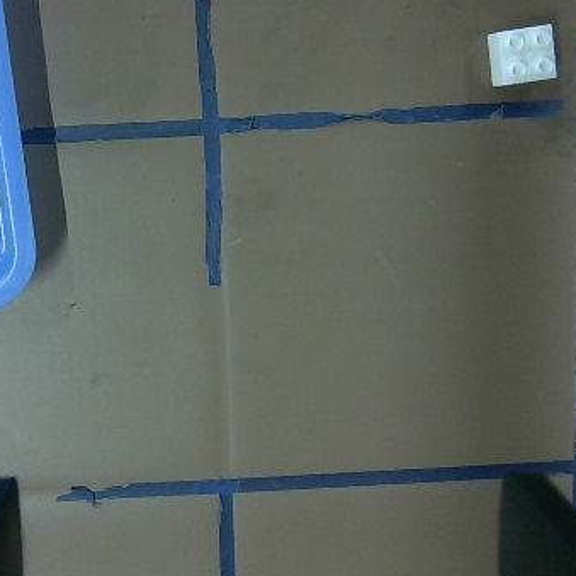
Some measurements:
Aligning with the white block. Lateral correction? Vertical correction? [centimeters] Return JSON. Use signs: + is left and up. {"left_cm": -17.8, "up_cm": 12.0}
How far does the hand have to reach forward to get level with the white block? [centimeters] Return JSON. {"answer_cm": 31.5}
